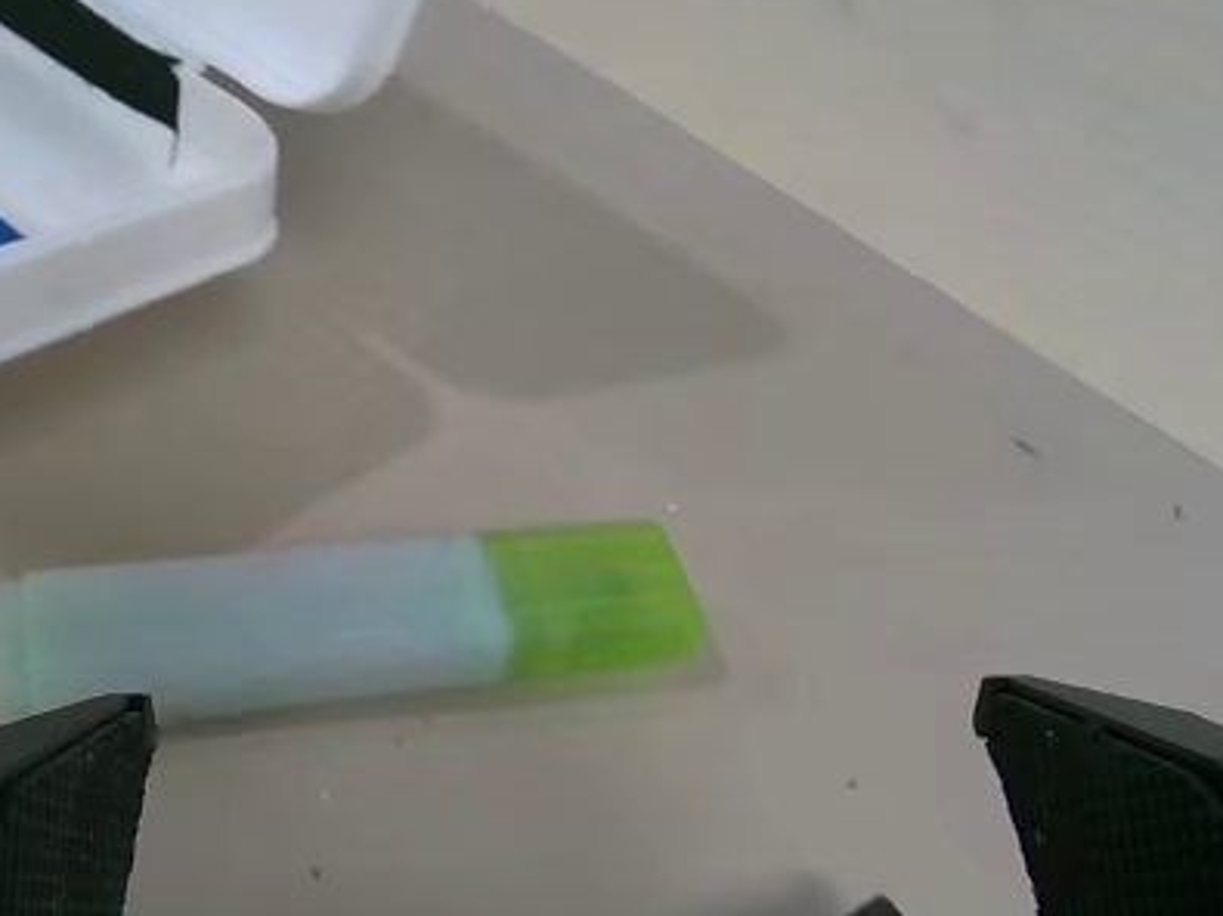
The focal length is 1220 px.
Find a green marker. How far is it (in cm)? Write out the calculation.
Location: (339, 629)
Opposite edges: (336, 546), (350, 700)
Apparent span = sqrt((350 - 336)**2 + (700 - 546)**2) = 155 px
Real span ~ 2.5 cm
Depth = focal length * real span / apparent span = 1220 * 2.5 / 155 = 19.7 cm
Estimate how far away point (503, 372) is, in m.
0.249
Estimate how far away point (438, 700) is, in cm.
19.5
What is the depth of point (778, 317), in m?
0.284
